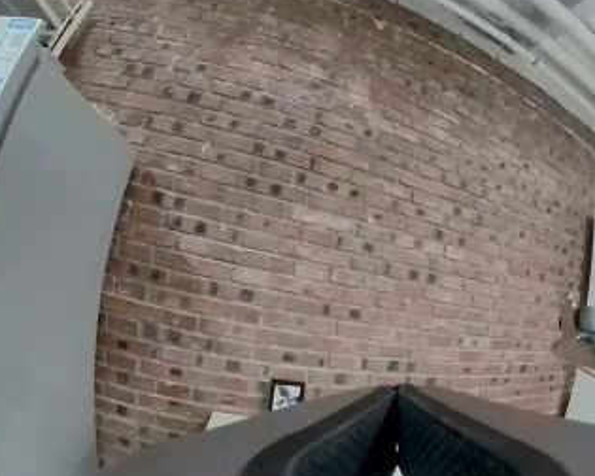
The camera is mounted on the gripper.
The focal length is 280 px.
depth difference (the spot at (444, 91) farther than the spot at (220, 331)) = 17.6 cm
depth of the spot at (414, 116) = 105.3 cm
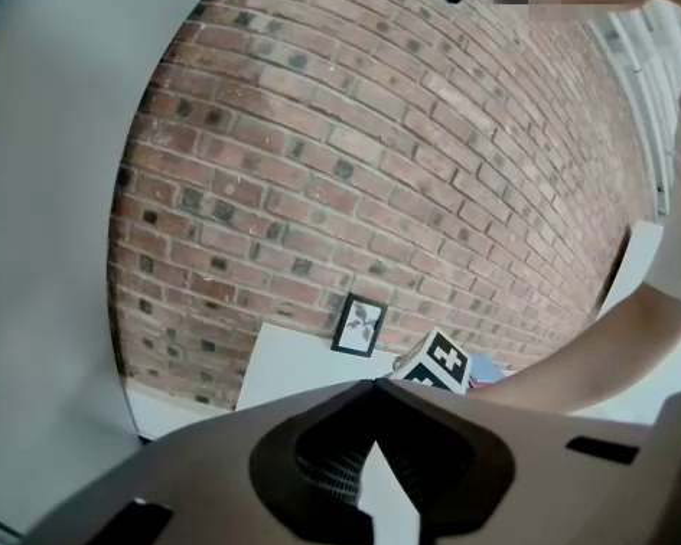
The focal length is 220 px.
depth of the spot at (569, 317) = 81.5 cm
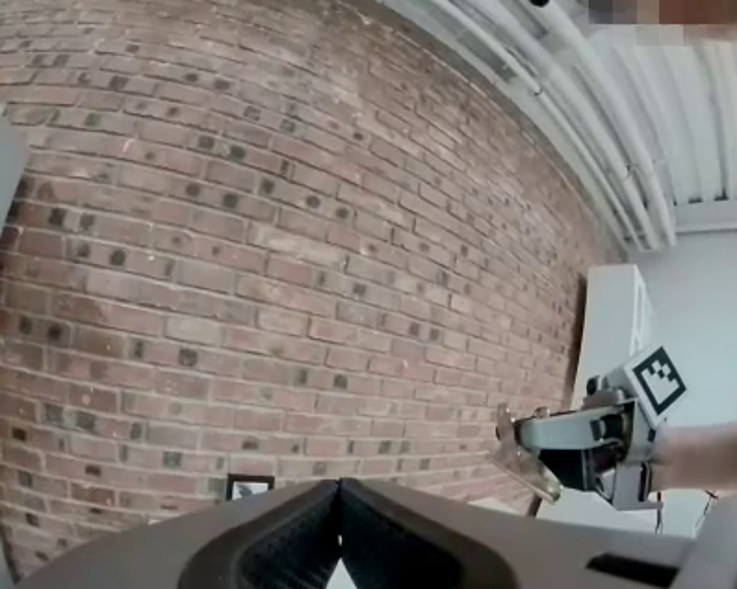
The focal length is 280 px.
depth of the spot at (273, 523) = 6.1 cm
